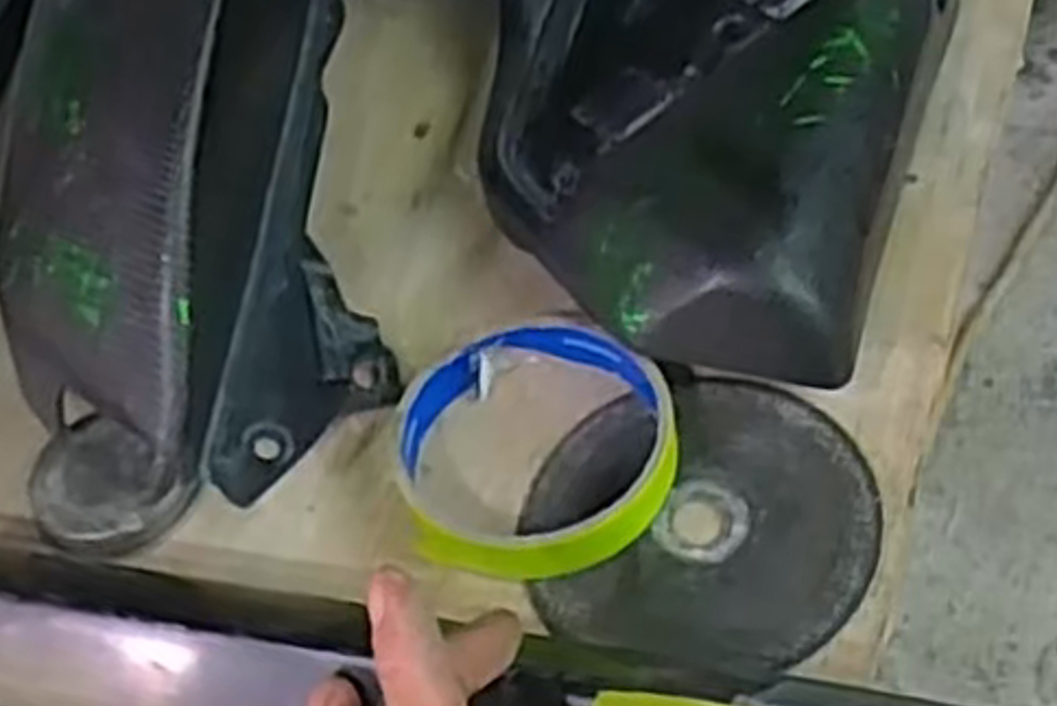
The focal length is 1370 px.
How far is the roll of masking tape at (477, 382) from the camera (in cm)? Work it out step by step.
Edge pixels: (396, 451), (679, 451)
Physical size ≈ 8.5 cm
Size in the image = 679 - 396 = 283 px
Distance = focal length · physical size / size in the image = 1370 · 8.5 / 283 = 41.1 cm
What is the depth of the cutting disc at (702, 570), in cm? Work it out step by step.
Edge pixels: (517, 525), (883, 525)
Physical size ≈ 10.8 cm
Size in the image = 883 - 517 = 366 px
Distance = focal length · physical size / size in the image = 1370 · 10.8 / 366 = 40.4 cm
